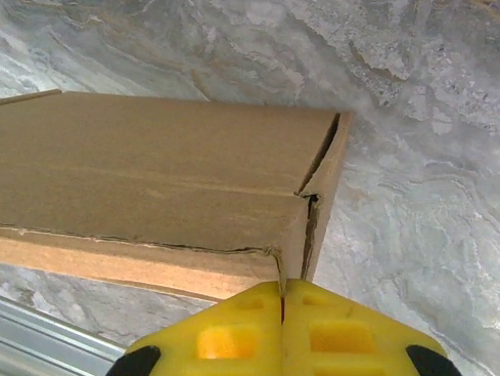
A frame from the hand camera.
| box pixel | <135, 175> |
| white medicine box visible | No. |
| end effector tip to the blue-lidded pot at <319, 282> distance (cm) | Not in frame. |
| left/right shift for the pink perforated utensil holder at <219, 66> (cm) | Pink perforated utensil holder not visible. |
